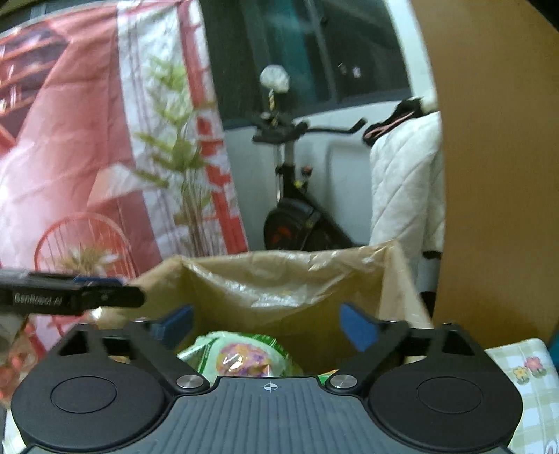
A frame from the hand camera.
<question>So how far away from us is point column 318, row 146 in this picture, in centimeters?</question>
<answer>135.0 centimeters</answer>
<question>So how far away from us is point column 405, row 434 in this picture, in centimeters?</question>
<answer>3.6 centimeters</answer>
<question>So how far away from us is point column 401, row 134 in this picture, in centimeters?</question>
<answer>60.3 centimeters</answer>
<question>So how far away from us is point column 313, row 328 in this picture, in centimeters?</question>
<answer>31.3 centimeters</answer>
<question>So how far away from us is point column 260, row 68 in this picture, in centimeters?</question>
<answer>150.0 centimeters</answer>
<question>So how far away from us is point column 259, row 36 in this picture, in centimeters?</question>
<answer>141.1 centimeters</answer>
